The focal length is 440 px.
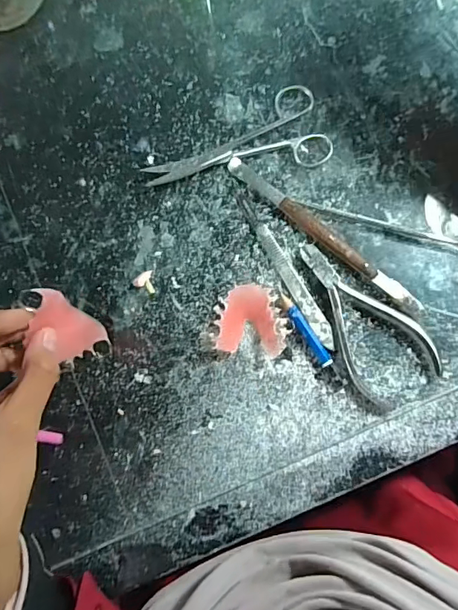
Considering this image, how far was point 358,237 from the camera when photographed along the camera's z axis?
318 mm

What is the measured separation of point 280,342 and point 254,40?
0.238 meters

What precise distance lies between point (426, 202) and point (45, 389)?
27.7 cm

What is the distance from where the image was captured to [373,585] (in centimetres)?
22.3

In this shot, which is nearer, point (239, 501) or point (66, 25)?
point (239, 501)

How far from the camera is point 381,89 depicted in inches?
13.06

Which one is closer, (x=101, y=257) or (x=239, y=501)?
(x=239, y=501)

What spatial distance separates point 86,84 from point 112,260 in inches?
5.75

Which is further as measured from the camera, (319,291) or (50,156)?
(50,156)

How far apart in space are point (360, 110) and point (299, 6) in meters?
0.100

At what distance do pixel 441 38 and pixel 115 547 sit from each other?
43.9 centimetres

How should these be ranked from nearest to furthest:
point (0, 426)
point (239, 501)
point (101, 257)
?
point (0, 426) < point (239, 501) < point (101, 257)

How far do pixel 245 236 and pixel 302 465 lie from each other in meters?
0.165

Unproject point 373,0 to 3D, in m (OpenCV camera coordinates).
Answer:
(0.112, -0.236, 0.342)

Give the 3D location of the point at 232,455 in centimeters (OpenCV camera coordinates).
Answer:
(0.2, 10.3, 30.2)

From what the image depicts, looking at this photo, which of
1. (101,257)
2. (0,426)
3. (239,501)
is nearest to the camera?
(0,426)

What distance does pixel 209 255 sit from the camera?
324 mm

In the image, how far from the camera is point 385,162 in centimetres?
32.3

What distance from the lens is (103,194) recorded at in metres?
0.338

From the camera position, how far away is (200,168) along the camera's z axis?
331mm

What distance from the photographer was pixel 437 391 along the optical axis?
297mm

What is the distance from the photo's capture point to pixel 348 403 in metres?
0.300

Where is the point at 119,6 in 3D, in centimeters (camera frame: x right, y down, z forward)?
(-9.0, -24.3, 36.1)
